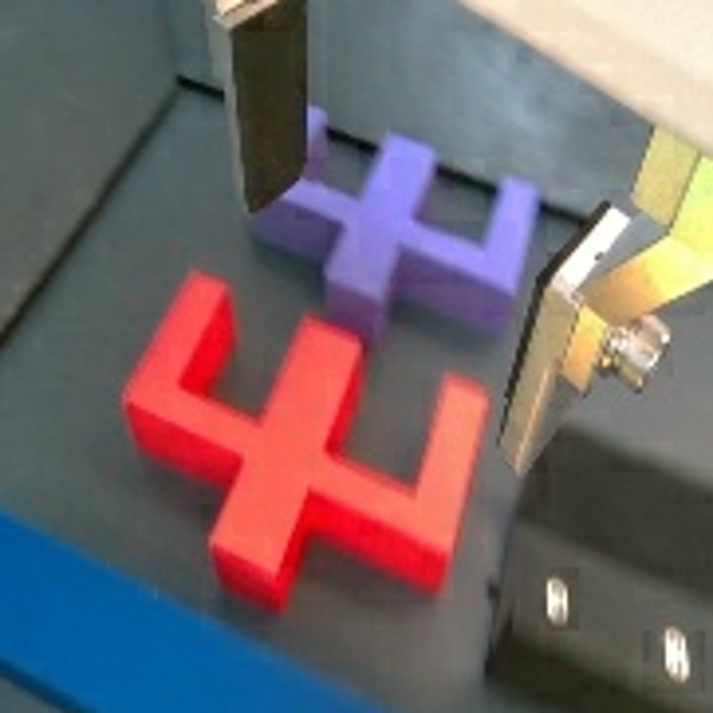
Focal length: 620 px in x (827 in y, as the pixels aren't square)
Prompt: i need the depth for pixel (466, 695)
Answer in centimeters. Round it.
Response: 25 centimeters

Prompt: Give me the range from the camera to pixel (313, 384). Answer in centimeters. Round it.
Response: 29 centimeters

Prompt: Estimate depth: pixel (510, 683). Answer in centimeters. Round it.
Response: 24 centimeters

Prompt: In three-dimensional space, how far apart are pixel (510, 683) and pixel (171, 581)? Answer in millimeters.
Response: 148 millimeters

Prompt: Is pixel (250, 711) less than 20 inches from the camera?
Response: Yep

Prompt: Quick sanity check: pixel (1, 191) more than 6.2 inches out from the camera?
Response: Yep

